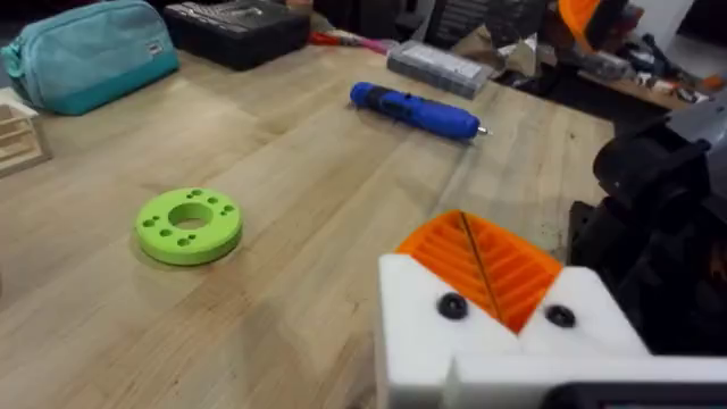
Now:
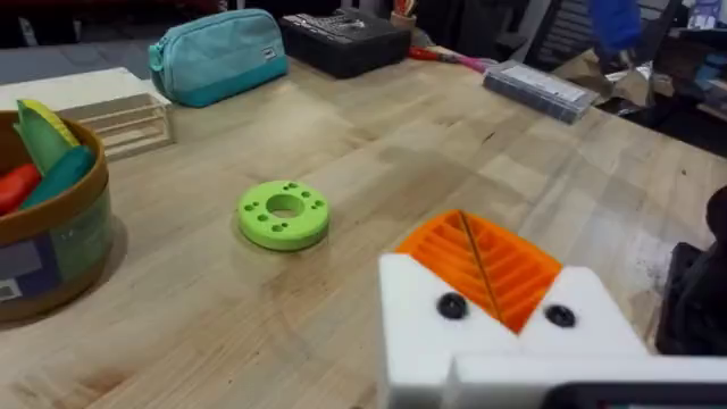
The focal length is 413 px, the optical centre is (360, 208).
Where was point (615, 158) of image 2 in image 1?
[513, 128]
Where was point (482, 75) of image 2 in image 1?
[384, 57]
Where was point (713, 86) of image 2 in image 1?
[589, 53]
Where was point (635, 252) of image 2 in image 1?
[539, 215]
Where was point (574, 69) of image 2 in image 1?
[470, 46]
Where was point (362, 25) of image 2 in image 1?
[257, 11]
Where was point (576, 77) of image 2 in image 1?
[472, 53]
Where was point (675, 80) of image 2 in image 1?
[557, 49]
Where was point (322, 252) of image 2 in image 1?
[237, 260]
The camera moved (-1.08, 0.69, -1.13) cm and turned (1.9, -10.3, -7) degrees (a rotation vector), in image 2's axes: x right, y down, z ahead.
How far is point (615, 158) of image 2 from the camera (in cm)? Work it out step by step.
Same point in image 1: (513, 128)
Lens distortion: small
Corrected for the turn = (513, 128) rotated by (-1.9, 10.3, 7) degrees = (612, 161)
Shift in x = 612 - 615 = -3 px, too small to triangulate
Depth ≈ 67.2 cm
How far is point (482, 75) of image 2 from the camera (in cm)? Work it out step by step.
Same point in image 1: (384, 57)
Lens distortion: small
Corrected for the turn = (384, 57) rotated by (-1.9, 10.3, 7) degrees = (477, 77)
Shift in x = 477 - 482 = -5 px, too small to triangulate
Depth ≈ 88.2 cm
